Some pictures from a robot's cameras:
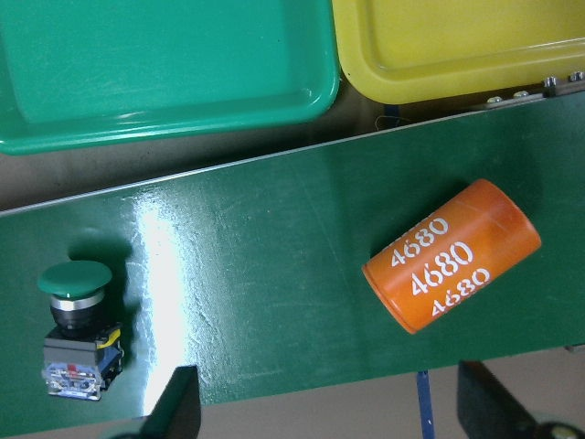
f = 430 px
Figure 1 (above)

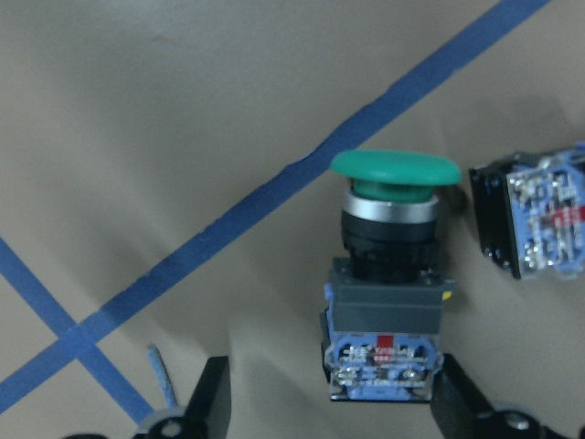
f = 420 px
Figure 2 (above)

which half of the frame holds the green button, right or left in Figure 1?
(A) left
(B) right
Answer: A
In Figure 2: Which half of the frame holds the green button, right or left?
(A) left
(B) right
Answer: B
